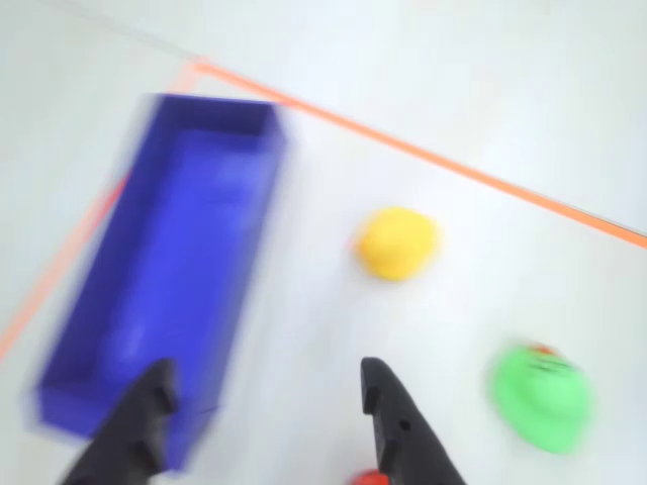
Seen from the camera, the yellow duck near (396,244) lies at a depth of 27cm.
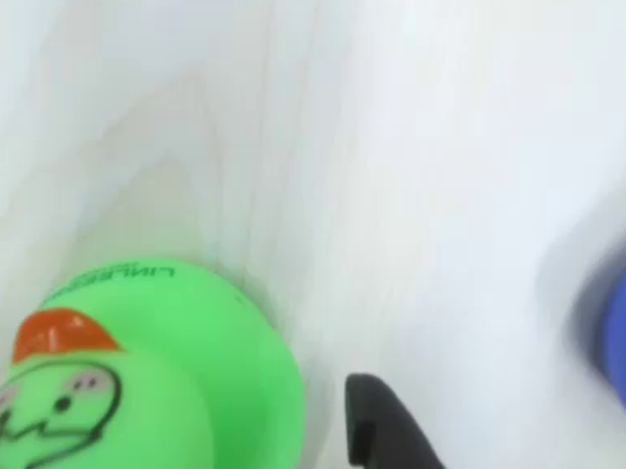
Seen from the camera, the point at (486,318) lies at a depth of 15cm.
